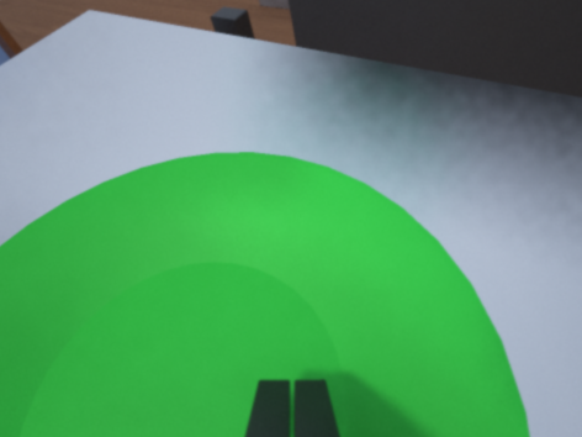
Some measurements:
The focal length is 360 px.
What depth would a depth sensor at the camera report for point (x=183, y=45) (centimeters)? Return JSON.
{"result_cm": 27.8}

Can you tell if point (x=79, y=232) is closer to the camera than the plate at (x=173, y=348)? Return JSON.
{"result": false}

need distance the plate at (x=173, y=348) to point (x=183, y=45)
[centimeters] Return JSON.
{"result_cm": 23.3}

